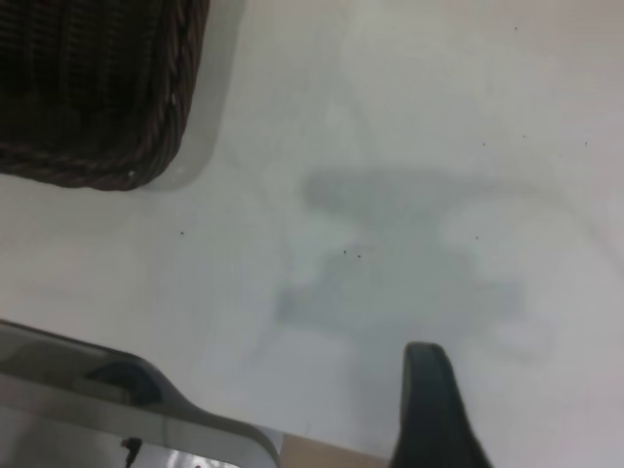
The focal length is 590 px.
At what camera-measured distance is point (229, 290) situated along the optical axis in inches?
15.23

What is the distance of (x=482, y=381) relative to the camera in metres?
0.39

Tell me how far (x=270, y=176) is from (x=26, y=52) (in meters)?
0.17

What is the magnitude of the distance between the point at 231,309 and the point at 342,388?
0.09 metres

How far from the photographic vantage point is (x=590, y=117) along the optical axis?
1.260 feet

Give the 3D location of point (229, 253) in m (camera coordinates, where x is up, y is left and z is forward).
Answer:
(-0.010, 0.050, 0.385)

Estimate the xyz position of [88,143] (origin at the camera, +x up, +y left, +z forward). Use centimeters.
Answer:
(5.0, 11.3, 31.0)

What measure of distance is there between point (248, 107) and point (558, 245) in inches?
8.65

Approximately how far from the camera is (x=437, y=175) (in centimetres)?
38.4

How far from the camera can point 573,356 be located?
0.40 metres

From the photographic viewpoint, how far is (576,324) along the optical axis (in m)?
0.39

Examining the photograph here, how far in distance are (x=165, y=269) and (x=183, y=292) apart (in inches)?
0.76

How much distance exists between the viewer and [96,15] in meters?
0.36

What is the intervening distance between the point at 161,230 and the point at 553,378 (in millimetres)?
275

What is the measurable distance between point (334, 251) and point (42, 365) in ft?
0.67

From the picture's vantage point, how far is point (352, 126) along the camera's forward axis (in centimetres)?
38.1

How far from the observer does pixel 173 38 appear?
0.28 m

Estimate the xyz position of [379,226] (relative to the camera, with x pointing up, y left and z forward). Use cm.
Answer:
(0.8, -4.8, 38.6)
